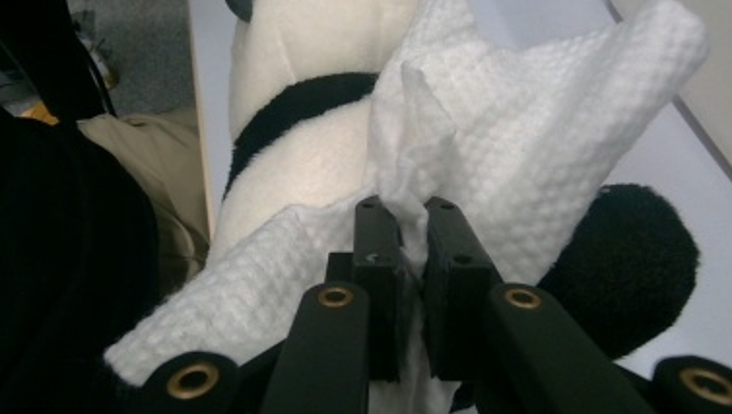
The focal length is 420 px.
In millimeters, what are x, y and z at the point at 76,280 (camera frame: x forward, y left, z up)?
(286, 198, -51)

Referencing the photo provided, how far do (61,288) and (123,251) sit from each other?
0.053m

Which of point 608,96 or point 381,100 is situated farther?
point 381,100

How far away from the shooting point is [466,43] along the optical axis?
0.141 m

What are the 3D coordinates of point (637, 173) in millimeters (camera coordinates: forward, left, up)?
(268, -173, 21)

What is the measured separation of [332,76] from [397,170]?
2.61 inches

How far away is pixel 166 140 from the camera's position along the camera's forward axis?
40.5cm

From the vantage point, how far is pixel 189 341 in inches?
3.30

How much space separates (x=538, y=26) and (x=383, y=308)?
0.329 m

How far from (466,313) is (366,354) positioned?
0.025m

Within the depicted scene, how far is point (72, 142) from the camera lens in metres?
0.354

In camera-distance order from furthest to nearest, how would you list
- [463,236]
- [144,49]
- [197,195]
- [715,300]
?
[144,49] → [197,195] → [715,300] → [463,236]

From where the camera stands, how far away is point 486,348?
7.3 centimetres

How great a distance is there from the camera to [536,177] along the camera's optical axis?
10.9 centimetres

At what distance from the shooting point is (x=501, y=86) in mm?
130

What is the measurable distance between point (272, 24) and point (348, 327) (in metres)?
0.143

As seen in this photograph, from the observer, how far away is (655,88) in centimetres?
9.8

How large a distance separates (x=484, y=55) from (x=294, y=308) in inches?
3.97

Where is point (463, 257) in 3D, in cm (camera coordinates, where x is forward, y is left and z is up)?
(7.8, -1.8, -0.9)

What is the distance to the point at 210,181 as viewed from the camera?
275 mm

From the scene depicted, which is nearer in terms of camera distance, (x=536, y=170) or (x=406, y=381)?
(x=406, y=381)

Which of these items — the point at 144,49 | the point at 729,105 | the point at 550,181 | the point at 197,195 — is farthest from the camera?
the point at 144,49
